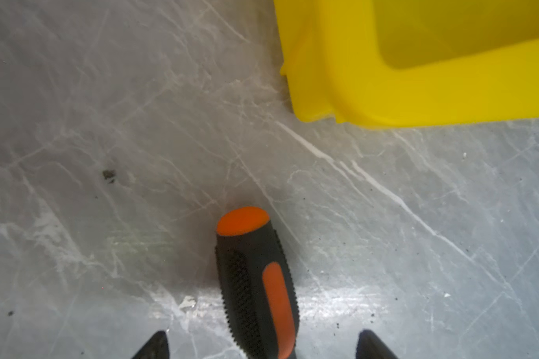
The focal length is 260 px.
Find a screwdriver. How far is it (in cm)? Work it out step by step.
Pixel: (251, 264)
Opposite edges: (230, 329), (298, 314)
Apparent size = sqrt((298 - 230)**2 + (329 - 314)**2) = 70 px
Physical size ~ 3.0 cm
Depth = focal length * physical size / apparent size = 260 * 3.0 / 70 = 11.1 cm
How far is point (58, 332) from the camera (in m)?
0.128
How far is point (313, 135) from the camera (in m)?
0.128
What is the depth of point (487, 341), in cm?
15.4
